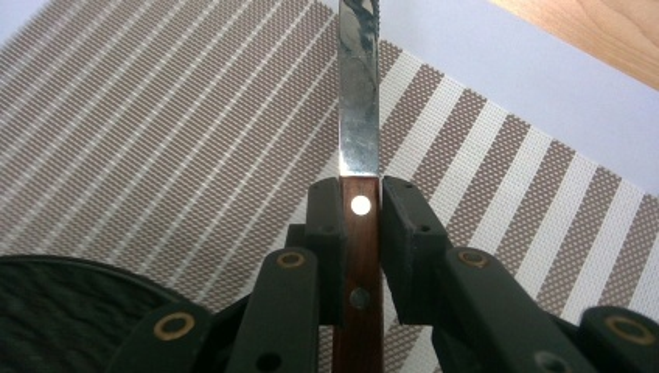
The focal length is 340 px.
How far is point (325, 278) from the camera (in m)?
0.077
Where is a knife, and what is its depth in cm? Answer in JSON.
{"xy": [358, 336], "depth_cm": 8.7}
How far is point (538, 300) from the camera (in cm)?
13.5
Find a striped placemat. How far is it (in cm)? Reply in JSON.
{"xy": [168, 95], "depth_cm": 14.9}
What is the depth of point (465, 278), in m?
0.064
